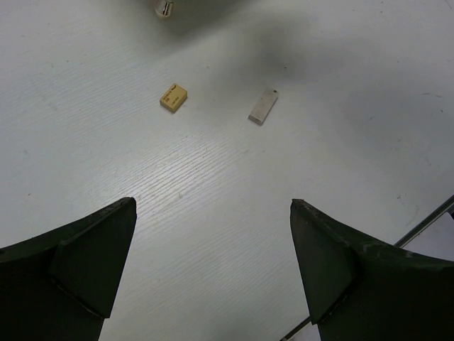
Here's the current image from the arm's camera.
the tan eraser located at 175,95 horizontal side vs hand	left
the tan eraser located at 175,95 forward separation from the jaw tips along the approach axis	22.6cm
